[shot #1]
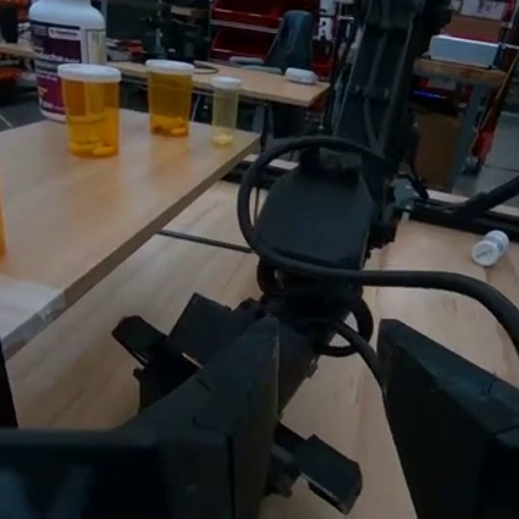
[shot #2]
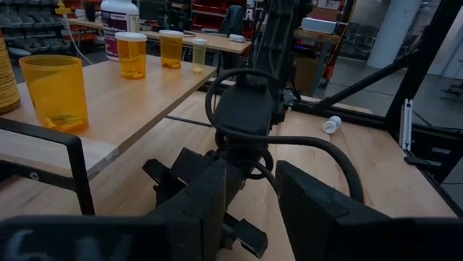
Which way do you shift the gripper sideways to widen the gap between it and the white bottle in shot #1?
right
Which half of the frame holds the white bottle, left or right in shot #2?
left
